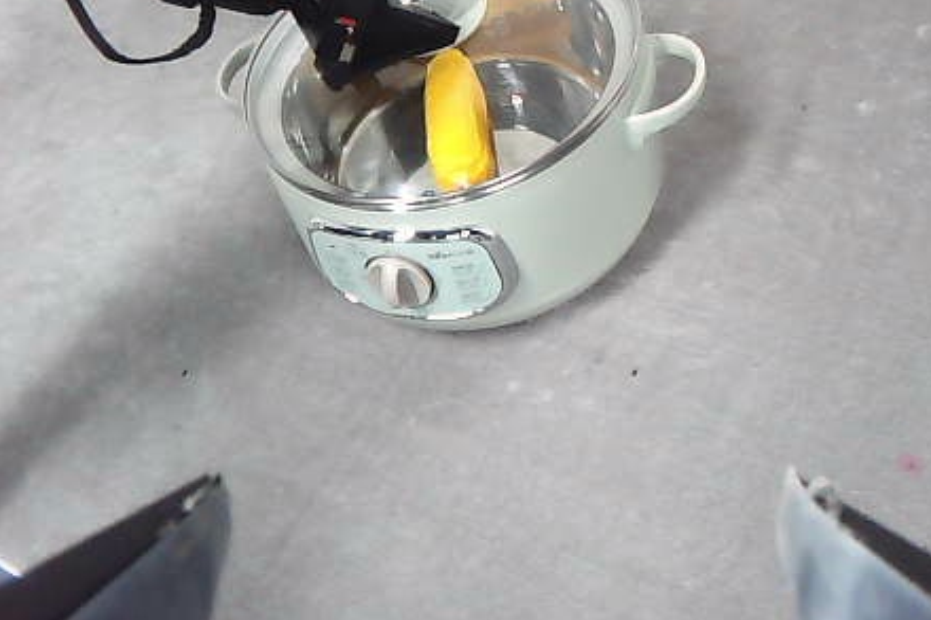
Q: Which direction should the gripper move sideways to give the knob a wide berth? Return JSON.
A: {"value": "right"}
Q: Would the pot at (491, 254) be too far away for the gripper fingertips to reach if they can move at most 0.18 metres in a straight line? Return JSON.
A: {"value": true}
